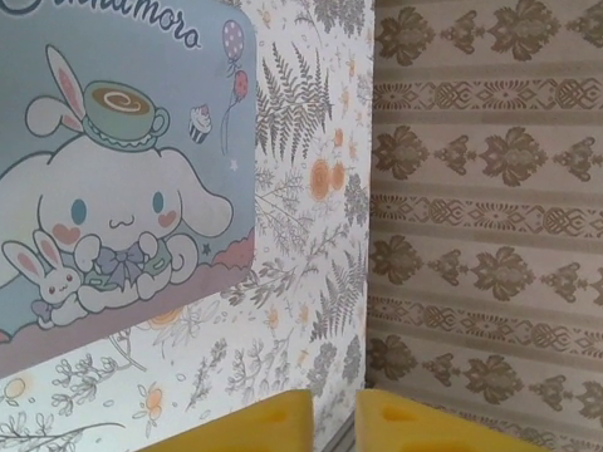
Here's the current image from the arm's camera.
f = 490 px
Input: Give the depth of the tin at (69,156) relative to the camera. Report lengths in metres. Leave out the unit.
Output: 0.156
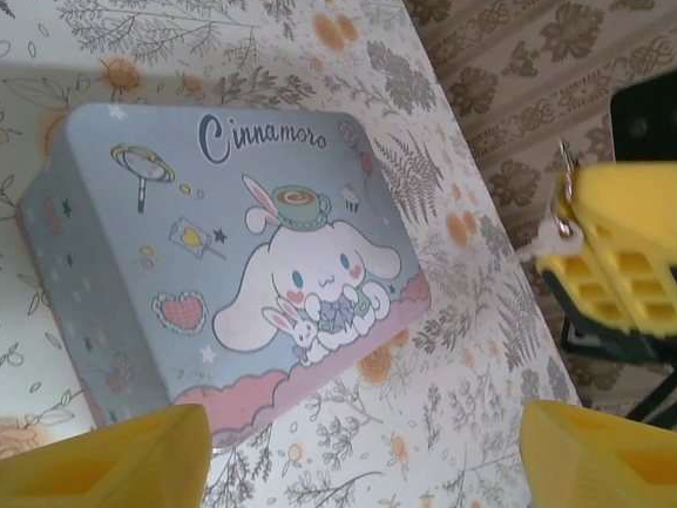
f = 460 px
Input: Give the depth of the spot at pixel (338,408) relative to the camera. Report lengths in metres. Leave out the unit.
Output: 0.294
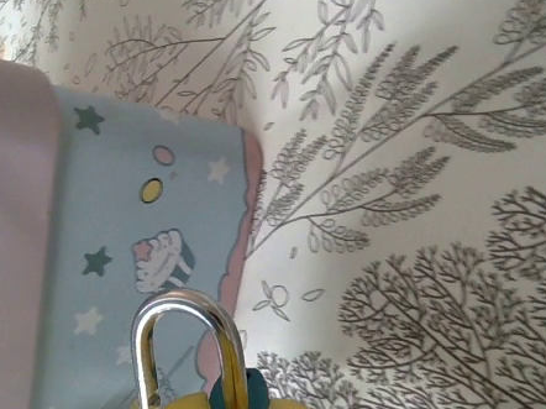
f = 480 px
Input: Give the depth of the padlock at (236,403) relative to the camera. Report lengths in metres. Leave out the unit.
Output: 0.082
